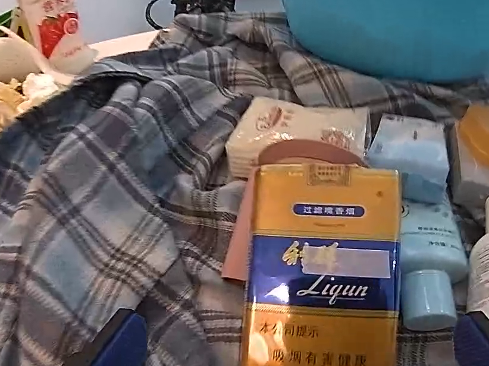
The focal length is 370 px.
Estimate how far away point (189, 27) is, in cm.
34.0
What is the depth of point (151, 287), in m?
0.150
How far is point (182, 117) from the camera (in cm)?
21.6
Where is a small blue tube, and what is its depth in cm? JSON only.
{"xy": [428, 262], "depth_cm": 14.9}
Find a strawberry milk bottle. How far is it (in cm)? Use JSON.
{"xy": [47, 0], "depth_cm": 27.3}
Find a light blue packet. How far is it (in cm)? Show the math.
Pixel: (410, 155)
Edge pixels: (366, 152), (449, 165)
Size in pixels = sqrt((449 - 366)^2 + (165 - 152)^2) = 84 px
Real size: about 4.1 cm
Depth = focal length * real size / size in pixels = 370 * 4.1 / 84 = 18.1 cm
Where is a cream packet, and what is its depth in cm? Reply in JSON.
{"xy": [300, 131], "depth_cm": 18.7}
